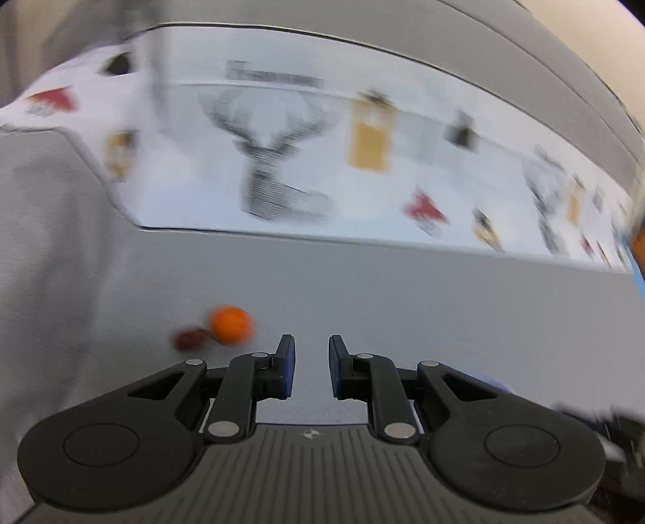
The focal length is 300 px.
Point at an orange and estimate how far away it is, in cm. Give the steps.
Pixel: (231, 324)
Edges: (209, 326), (253, 321)
Size in pixels = sqrt((253 - 209)^2 + (326 - 321)^2) = 44 px
Real size: about 4.1 cm
Depth = focal length * real size / size in pixels = 300 * 4.1 / 44 = 28.0 cm
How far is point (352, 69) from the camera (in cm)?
36.9
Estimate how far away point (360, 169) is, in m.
0.43
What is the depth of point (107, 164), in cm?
24.9
